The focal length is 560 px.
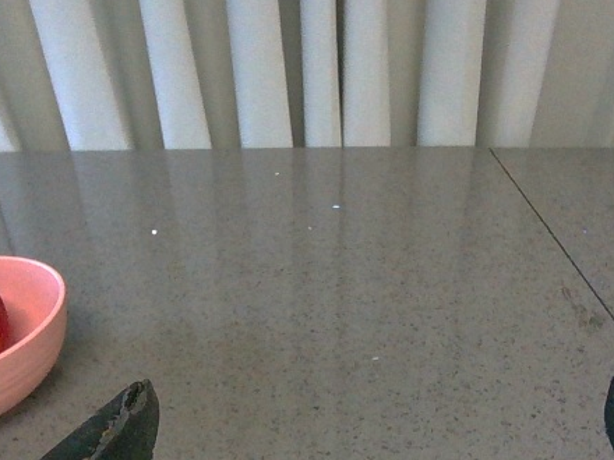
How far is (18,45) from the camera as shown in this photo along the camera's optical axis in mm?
714

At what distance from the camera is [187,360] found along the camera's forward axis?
13.93 inches

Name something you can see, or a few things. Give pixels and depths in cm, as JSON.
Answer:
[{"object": "bowl", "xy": [6, 378], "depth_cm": 27.6}]

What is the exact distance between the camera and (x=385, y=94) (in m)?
0.71

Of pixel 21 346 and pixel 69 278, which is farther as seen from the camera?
pixel 69 278

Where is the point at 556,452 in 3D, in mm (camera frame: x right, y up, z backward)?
(129, -115, -277)

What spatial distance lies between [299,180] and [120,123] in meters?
0.27

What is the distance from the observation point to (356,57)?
2.227 ft

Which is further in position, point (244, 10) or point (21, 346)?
point (244, 10)

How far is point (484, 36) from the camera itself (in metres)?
0.69

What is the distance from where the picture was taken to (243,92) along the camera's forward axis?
2.331ft

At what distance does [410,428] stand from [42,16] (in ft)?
2.08

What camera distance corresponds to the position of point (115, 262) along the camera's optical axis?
471 millimetres

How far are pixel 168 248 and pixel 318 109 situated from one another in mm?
308

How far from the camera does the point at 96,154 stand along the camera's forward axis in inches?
28.26

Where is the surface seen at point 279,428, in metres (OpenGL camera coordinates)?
(-0.015, -0.109, -0.298)

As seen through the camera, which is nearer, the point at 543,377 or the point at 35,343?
the point at 35,343

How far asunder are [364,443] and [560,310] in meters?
0.19
